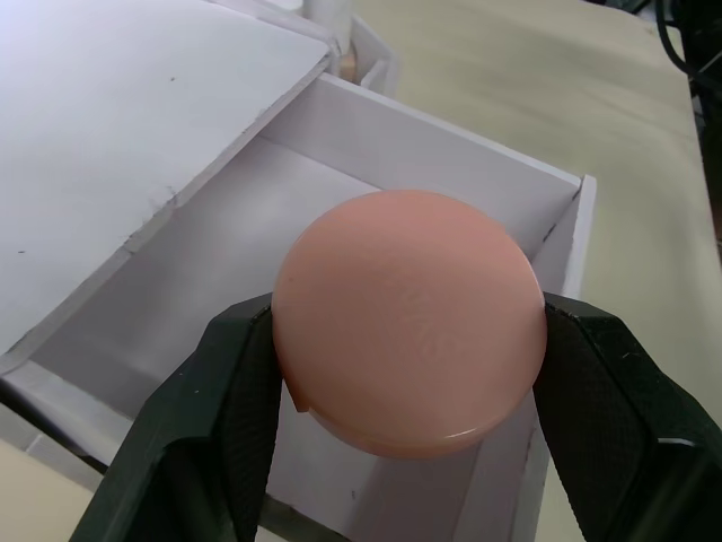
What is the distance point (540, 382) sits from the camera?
8.5 centimetres

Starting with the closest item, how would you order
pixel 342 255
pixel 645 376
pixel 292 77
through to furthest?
1. pixel 645 376
2. pixel 342 255
3. pixel 292 77

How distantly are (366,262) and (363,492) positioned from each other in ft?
0.243

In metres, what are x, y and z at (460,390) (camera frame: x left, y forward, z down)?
(-0.016, 0.072, 0.020)

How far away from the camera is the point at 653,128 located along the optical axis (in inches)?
15.50

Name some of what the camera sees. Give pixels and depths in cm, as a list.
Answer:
- pink compact (411, 318): 7.7 cm

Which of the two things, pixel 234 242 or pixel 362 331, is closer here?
pixel 362 331

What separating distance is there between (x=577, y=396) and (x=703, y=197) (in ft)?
1.178

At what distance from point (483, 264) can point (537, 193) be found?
0.088 meters

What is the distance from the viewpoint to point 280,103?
14.7 centimetres

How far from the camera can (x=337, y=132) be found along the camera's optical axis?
179mm

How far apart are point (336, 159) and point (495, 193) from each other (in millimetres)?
67

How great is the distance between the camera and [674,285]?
27.3cm

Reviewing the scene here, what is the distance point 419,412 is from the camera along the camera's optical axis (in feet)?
0.230

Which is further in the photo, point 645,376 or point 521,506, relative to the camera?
point 521,506

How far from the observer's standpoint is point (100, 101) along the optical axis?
0.436 feet

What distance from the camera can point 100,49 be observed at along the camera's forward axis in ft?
0.492

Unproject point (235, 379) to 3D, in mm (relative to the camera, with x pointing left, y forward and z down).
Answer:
(18, 64, 16)
